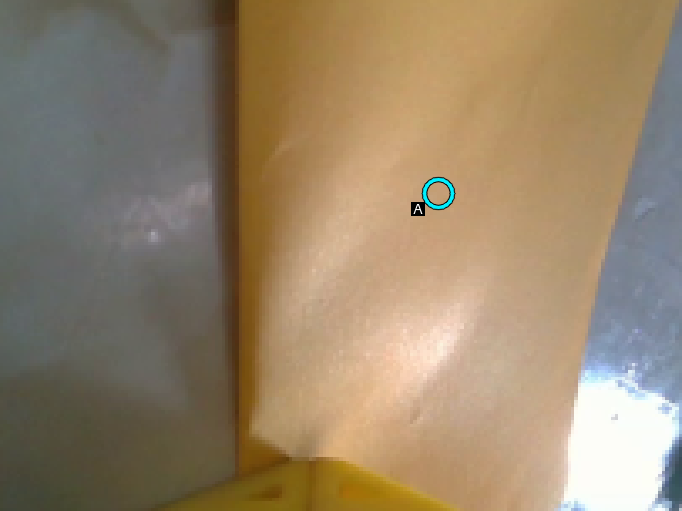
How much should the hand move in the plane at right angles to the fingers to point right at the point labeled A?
Right 18 mm; up 42 mm.
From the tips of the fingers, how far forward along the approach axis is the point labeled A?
About 13 mm.
